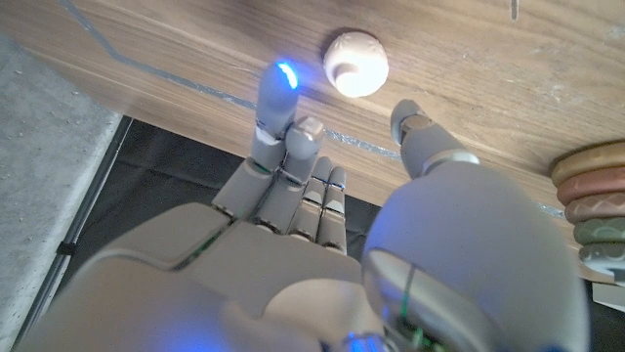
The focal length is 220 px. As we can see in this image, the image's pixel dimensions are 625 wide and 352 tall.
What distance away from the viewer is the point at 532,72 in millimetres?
143

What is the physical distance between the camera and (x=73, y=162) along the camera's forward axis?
48.7 centimetres

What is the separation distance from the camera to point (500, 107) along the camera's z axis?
174 millimetres

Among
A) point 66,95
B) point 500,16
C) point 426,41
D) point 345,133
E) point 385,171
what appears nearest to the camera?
point 500,16

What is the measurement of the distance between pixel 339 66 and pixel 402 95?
68 mm

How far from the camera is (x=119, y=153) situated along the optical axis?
21.45 inches

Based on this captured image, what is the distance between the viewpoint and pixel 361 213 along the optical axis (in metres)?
0.546

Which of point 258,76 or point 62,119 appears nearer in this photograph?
point 258,76

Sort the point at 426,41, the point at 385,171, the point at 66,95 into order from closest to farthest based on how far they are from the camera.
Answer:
the point at 426,41 < the point at 385,171 < the point at 66,95

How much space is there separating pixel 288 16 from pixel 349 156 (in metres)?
0.211

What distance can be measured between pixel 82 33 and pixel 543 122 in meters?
0.487

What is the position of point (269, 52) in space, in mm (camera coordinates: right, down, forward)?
(-43, -110, 196)

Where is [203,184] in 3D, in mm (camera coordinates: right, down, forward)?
(-282, 2, 545)

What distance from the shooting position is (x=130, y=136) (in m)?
0.551

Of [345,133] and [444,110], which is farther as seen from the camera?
[345,133]

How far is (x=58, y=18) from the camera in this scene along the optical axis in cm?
24.6

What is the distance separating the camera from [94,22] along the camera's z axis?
0.233 meters

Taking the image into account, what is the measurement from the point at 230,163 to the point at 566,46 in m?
0.559

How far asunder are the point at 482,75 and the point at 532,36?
3.2 cm

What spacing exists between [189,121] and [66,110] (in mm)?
265

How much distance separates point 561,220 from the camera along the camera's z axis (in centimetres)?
31.7

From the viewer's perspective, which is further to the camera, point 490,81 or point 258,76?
point 258,76

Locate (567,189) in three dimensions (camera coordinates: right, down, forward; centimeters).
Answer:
(22.5, 0.5, 19.4)
